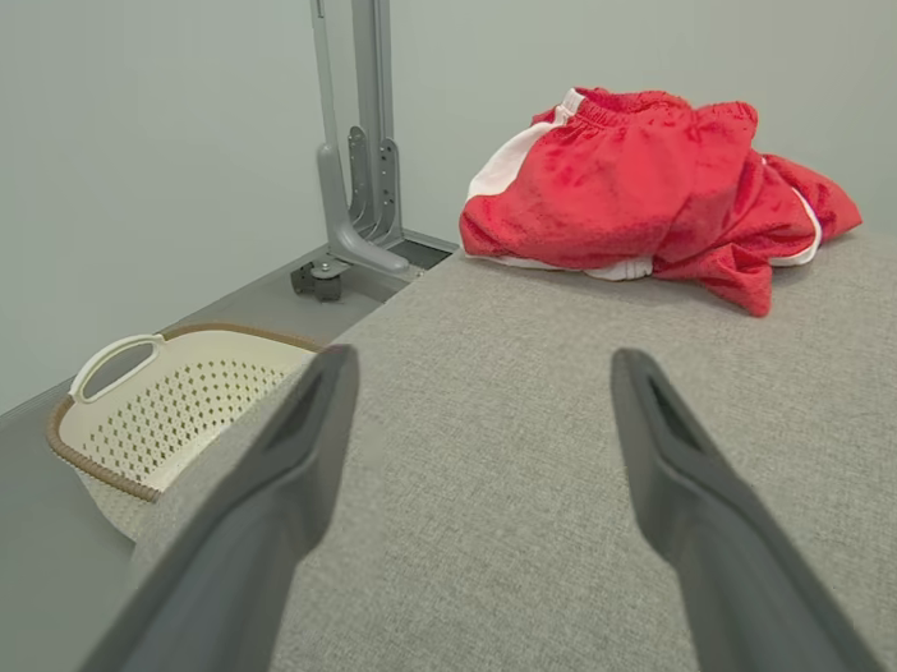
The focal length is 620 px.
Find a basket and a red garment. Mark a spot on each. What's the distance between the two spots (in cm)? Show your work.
Basket: pixel (185, 405), depth ~ 73.5 cm
Red garment: pixel (656, 194), depth ~ 34.5 cm
Difference across the image ~ 46.6 cm
Depth difference = 73.5 - 34.5 = 39.0 cm
Straight-line distance = sqrt(difference across the image**2 + depth difference**2) = sqrt(46.6**2 + 39.0**2) = 60.8 cm
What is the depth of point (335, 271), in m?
1.032
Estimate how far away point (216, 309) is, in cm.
90.1
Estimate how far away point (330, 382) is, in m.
0.095
